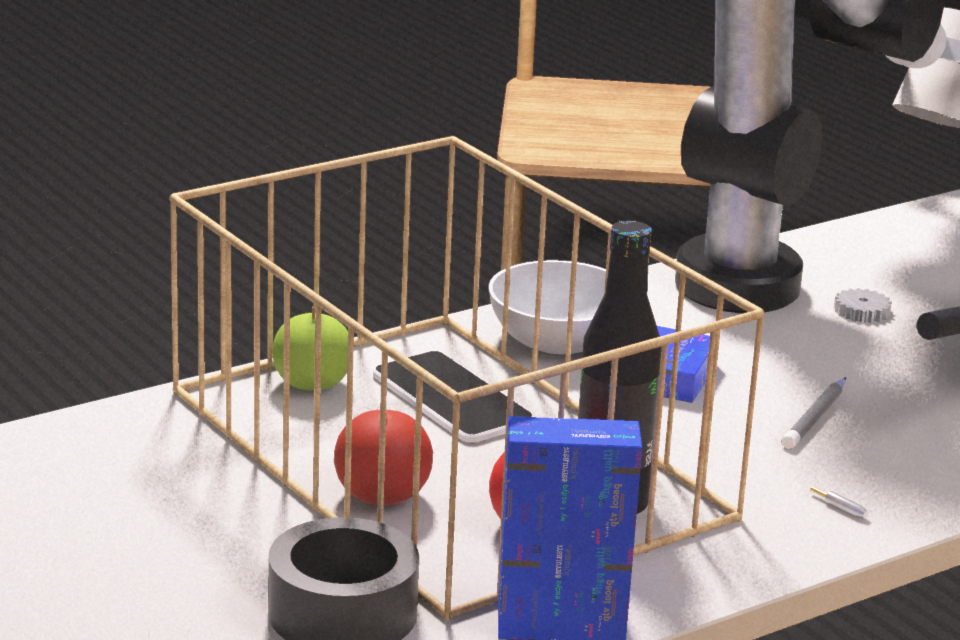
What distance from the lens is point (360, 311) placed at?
203.5 centimetres

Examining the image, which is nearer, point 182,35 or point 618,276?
point 618,276

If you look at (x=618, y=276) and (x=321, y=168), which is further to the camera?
(x=321, y=168)

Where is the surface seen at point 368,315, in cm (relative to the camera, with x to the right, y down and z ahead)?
(-20.5, -0.8, 427.2)

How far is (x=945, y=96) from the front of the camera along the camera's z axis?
242.7 centimetres

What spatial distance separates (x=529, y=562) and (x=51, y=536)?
0.377 m

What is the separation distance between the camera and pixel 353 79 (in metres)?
5.437

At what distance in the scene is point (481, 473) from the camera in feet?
6.077

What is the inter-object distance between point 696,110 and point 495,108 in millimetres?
3195

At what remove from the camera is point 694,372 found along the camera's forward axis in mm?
1971

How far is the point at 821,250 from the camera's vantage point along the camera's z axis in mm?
2291

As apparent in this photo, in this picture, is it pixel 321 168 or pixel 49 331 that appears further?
pixel 49 331

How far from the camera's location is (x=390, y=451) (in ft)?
5.770

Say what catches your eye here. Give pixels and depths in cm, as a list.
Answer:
- gear (862, 305): 214.8 cm
- marker (812, 414): 194.5 cm

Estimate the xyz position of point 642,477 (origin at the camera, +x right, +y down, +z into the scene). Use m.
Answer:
(0.126, 0.122, 1.793)

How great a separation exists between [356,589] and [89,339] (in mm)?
2610

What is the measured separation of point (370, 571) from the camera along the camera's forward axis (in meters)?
1.682

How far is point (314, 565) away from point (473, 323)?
1.423 feet
